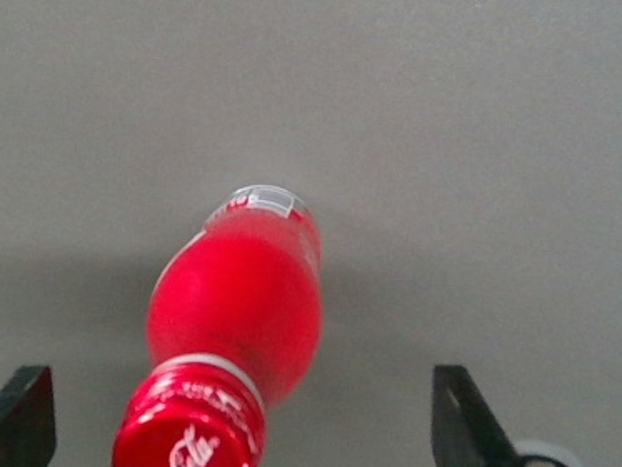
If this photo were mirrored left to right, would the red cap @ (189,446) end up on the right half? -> yes
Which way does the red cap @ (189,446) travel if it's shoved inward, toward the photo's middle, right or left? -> right
